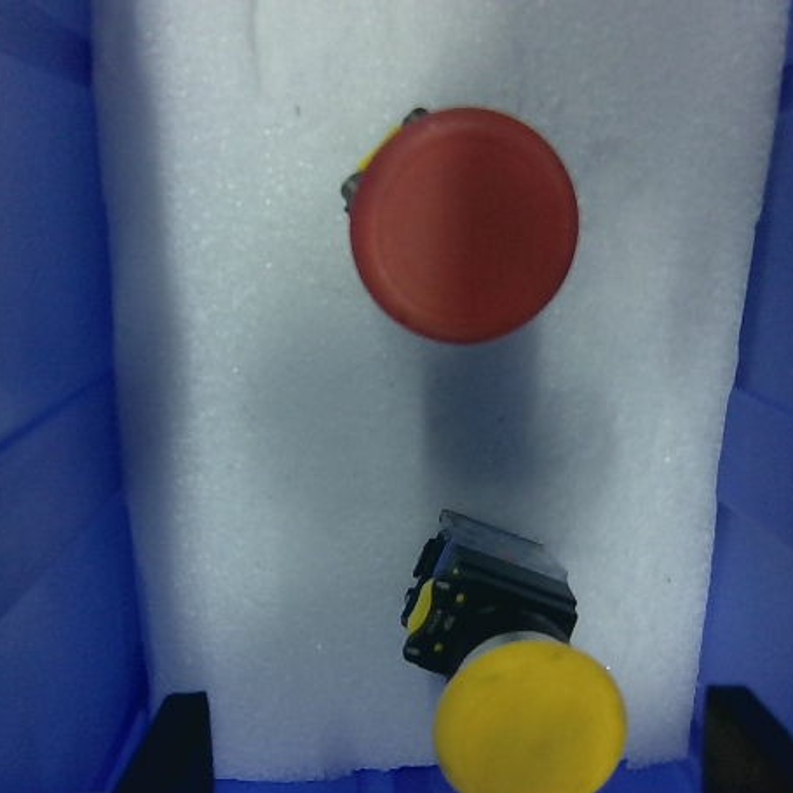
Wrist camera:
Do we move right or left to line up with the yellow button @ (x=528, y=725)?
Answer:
Right
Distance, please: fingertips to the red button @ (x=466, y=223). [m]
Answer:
About 0.094m
